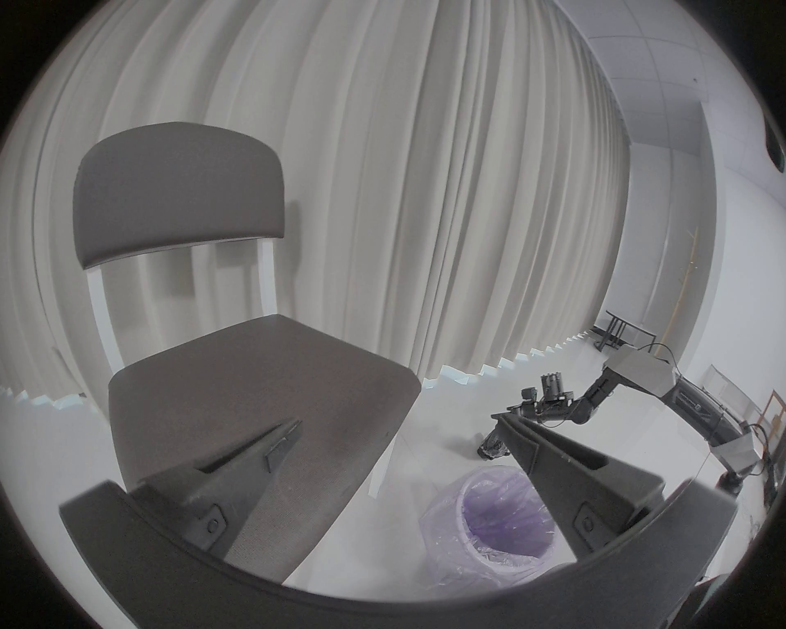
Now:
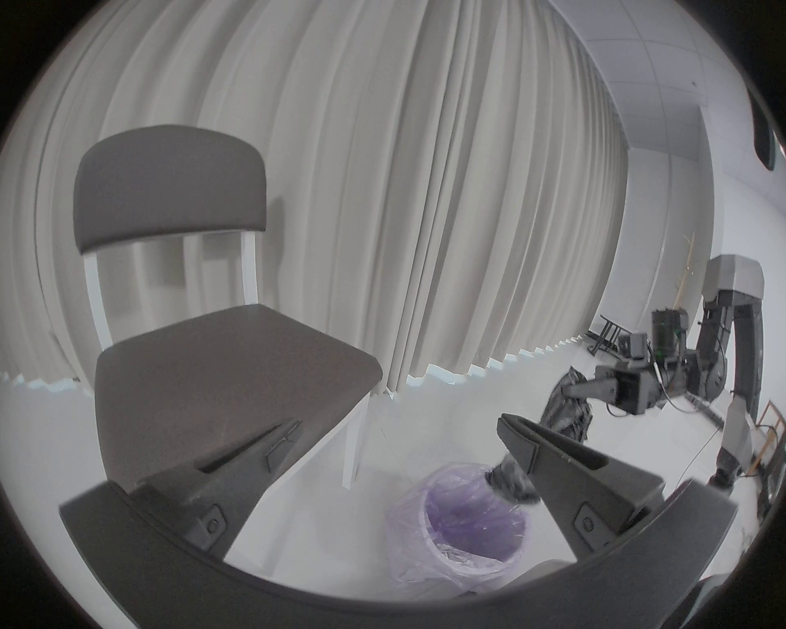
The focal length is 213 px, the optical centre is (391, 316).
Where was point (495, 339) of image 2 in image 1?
[506, 339]
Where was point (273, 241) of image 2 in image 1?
[288, 246]
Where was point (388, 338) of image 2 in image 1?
[406, 342]
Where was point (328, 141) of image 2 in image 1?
[344, 141]
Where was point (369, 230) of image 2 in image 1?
[388, 234]
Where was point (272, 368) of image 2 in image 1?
[311, 388]
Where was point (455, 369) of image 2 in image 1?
[468, 369]
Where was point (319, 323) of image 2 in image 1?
[336, 329]
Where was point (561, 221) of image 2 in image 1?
[569, 219]
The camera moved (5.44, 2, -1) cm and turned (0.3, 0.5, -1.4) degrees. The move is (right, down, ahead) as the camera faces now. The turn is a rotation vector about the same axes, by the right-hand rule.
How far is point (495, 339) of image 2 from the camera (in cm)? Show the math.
Same point in image 1: (506, 339)
Lens distortion: too large to triangulate
Depth by eye ≈ 106.9 cm
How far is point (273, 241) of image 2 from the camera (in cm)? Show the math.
Same point in image 1: (288, 246)
Lens distortion: too large to triangulate
Depth by eye ≈ 52.7 cm
